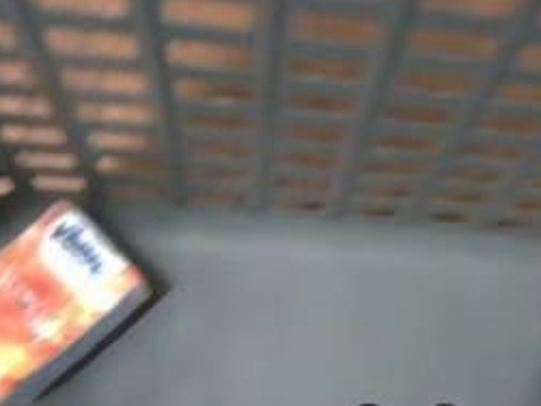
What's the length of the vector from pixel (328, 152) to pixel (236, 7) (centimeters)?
About 9.0 cm

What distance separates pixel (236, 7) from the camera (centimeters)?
About 20.5 cm

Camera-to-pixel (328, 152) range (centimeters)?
About 28.1 cm

